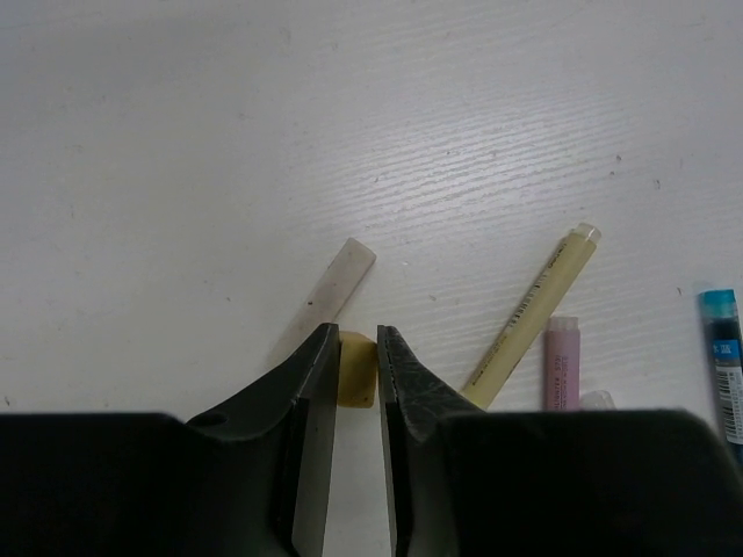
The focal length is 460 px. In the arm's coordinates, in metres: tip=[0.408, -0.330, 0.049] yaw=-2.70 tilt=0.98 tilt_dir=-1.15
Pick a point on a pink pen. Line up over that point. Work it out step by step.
Pink pen: pixel (563, 335)
Where the gripper would land: (356, 334)
Offset right in the image ≈ 0.078 m
Offset up in the image ≈ -0.001 m
Image right, in the arm's axes = (cos(yaw), sin(yaw)) = (cos(-2.70), sin(-2.70)) = (-0.904, -0.427)
Image up, in the arm's axes = (-sin(yaw), cos(yaw)) = (0.427, -0.904)
Move = offset right × image right + offset up × image up = 0.078 × (-0.904, -0.427) + (-0.001) × (0.427, -0.904) = (-0.071, -0.032) m
Target = tip + move = (0.408, -0.330) + (-0.071, -0.032) = (0.337, -0.362) m
Distance to move = √((-0.071)² + (-0.032)²) = 0.078 m
Lined up already (within 0.02 m)? 0.078 ≥ 0.02, so no
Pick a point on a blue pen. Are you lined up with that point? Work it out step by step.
Blue pen: pixel (718, 302)
Where the gripper would land: (356, 334)
Offset right in the image ≈ 0.140 m
Offset up in the image ≈ 0.010 m
Image right, in the arm's axes = (cos(yaw), sin(yaw)) = (cos(-2.70), sin(-2.70)) = (-0.904, -0.427)
Image up, in the arm's axes = (-sin(yaw), cos(yaw)) = (0.427, -0.904)
Move = offset right × image right + offset up × image up = 0.140 × (-0.904, -0.427) + 0.010 × (0.427, -0.904) = (-0.122, -0.069) m
Target = tip + move = (0.408, -0.330) + (-0.122, -0.069) = (0.286, -0.399) m
Distance to move = √((-0.122)² + (-0.069)²) = 0.140 m
Lined up (within 0.02 m)? 0.140 ≥ 0.02, so no
